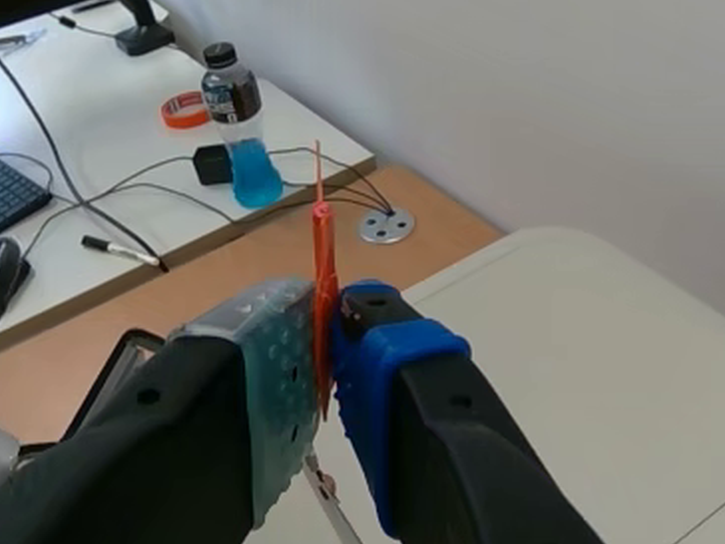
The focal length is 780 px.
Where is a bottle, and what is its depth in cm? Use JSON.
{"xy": [230, 88], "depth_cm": 96.4}
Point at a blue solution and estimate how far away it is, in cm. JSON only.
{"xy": [257, 182], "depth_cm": 107.3}
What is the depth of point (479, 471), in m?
0.077
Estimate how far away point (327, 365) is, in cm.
12.9
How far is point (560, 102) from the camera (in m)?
0.784
